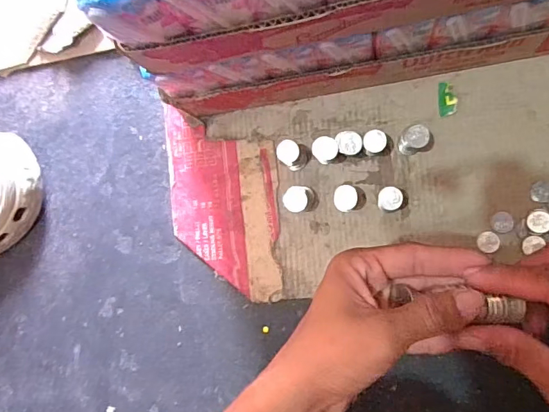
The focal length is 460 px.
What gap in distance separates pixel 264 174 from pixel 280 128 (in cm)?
5.4

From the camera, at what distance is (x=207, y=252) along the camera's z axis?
0.519 m

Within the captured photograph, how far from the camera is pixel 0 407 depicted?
1.854 feet

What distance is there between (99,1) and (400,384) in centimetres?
43.7

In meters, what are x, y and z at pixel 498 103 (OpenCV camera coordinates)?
(0.227, -0.104, 0.453)

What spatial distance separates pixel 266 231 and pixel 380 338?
0.281m

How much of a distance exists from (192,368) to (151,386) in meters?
0.052

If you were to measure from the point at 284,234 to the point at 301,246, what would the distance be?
2.3 centimetres

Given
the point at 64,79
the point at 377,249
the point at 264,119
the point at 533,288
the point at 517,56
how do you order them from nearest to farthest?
the point at 533,288
the point at 377,249
the point at 517,56
the point at 264,119
the point at 64,79

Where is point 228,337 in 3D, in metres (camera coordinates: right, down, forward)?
(-0.051, 0.145, 0.513)

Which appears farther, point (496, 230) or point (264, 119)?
point (264, 119)

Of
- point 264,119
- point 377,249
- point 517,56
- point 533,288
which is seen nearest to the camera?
point 533,288

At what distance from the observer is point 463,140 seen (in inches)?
18.13

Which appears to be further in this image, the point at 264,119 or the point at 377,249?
the point at 264,119

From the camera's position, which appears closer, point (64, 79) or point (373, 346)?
point (373, 346)

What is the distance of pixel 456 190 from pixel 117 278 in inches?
15.30

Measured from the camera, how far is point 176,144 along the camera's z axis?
531mm

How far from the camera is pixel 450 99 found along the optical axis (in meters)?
0.459

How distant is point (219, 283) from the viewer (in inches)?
20.26

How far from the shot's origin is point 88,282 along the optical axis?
0.548 m

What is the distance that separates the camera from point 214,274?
1.700ft

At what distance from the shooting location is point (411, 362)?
0.477 meters

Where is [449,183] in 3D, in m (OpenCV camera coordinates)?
(0.180, -0.023, 0.464)
